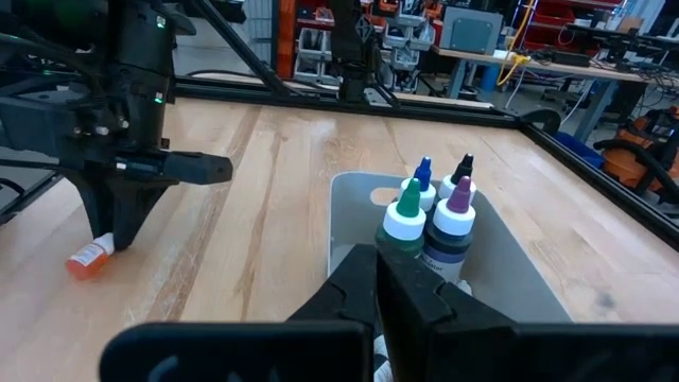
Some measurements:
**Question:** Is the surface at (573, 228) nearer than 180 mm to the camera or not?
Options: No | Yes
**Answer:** No

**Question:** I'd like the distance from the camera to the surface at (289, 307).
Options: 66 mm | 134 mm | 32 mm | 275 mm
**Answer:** 275 mm

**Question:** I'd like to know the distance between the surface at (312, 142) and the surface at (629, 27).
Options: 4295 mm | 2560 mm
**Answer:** 4295 mm

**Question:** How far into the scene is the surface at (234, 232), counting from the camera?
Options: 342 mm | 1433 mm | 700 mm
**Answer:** 342 mm

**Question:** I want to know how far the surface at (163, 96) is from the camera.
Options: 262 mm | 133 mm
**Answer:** 262 mm

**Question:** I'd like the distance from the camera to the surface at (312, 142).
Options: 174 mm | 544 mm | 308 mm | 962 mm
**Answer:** 544 mm

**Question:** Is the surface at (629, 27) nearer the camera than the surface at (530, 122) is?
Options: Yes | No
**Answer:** No

